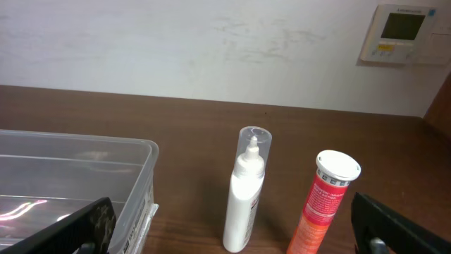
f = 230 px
The horizontal offset in the image from the tool tip to the orange Redoxon tube is 9.1 cm right.
The axial distance from the jaws to the container near x=65, y=169 is 15.6 cm.
The white bottle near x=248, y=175 sits 12.2 cm from the gripper's fingertips.
Measured from the camera, the orange Redoxon tube is 17.9 cm away.
Compared with the fingertips, the container near x=65, y=169 sits off to the side by 19.4 cm left.
